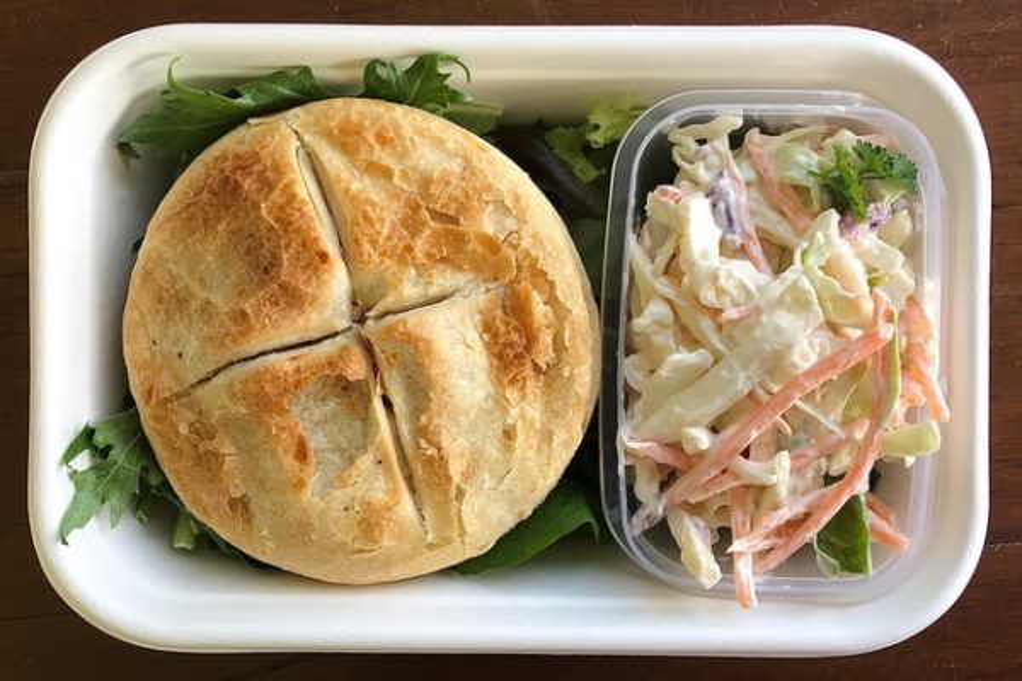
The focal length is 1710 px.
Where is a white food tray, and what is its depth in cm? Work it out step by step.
Location: (561, 576)
Edge pixels: (36, 358), (983, 344)
Apparent size = √((983 - 36)² + (358 - 344)²) = 947 px
Physical size ≈ 22.2 cm
Depth = focal length × physical size / apparent size = 1710 × 22.2 / 947 = 40.1 cm
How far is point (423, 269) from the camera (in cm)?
39.1
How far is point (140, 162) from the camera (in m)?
0.418
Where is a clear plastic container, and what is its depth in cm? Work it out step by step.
Location: (615, 290)
Edge pixels: (753, 91), (769, 596)
Apparent size = √((769 - 753)² + (596 - 91)²) = 505 px
Physical size ≈ 12.1 cm
Depth = focal length × physical size / apparent size = 1710 × 12.1 / 505 = 41.0 cm
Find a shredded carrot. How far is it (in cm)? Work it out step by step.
Location: (849, 480)
Edge pixels: (770, 569), (886, 307)
Apparent size = √((886 - 770)² + (569 - 307)²) = 287 px
Physical size ≈ 6.6 cm
Depth = focal length × physical size / apparent size = 1710 × 6.6 / 287 = 39.3 cm
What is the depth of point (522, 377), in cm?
39.4
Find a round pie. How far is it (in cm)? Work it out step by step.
Location: (358, 341)
Edge pixels: (249, 123), (470, 555)
Apparent size = √((470 - 249)² + (555 - 123)²) = 485 px
Physical size ≈ 11.2 cm
Depth = focal length × physical size / apparent size = 1710 × 11.2 / 485 = 39.5 cm
